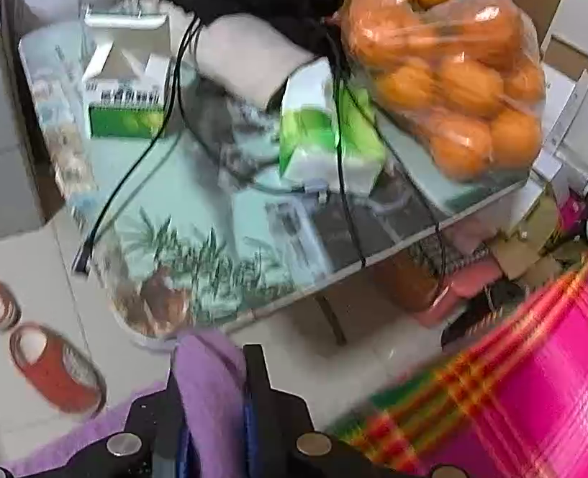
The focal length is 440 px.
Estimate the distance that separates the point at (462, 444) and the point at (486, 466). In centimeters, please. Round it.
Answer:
2 centimeters
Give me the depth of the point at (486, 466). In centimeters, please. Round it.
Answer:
17 centimeters
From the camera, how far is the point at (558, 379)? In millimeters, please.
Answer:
213 millimeters
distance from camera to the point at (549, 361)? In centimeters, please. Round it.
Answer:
22 centimeters
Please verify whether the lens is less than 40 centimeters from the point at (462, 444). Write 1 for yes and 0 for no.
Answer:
1
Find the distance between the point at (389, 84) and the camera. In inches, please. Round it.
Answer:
19 inches
